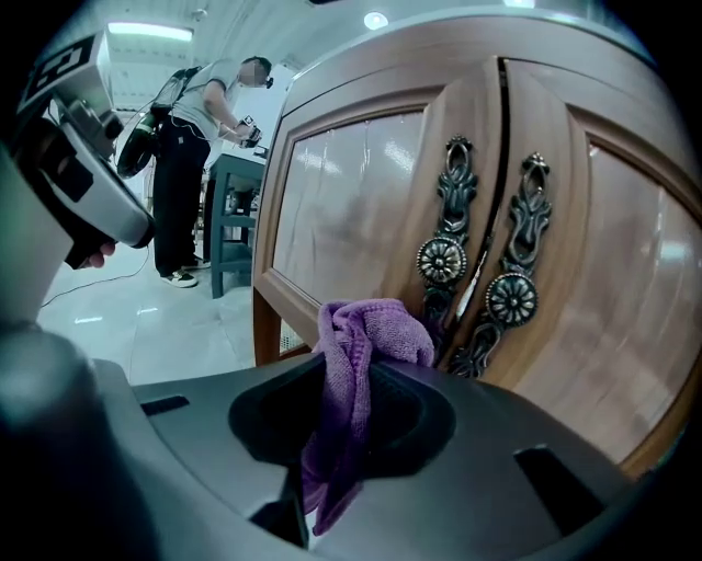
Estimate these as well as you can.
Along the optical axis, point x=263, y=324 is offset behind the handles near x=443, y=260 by 9.5 inches.
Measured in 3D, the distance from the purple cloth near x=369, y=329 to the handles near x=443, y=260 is 2.4 inches.
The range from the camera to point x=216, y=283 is 30.0 inches.
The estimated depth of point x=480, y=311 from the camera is 2.8 inches.
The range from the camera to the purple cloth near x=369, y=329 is 4.0 inches.
